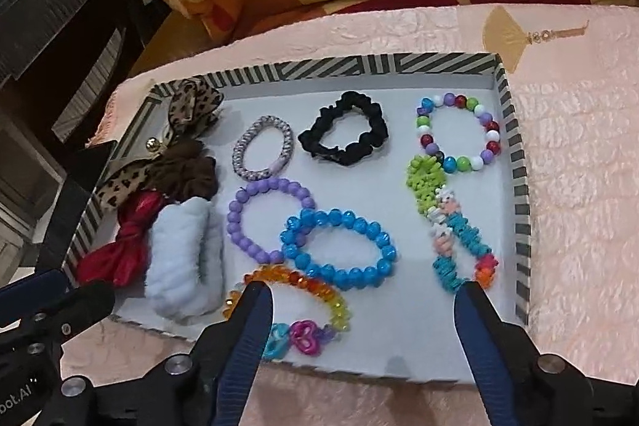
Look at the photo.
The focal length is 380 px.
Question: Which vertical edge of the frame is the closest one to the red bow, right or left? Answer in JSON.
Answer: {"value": "left"}

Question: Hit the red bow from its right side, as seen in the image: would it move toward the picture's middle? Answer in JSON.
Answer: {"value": "no"}

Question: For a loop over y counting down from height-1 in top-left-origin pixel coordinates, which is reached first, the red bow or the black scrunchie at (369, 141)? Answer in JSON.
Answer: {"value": "the red bow"}

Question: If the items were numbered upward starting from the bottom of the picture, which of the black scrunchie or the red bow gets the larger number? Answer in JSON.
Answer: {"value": "the black scrunchie"}

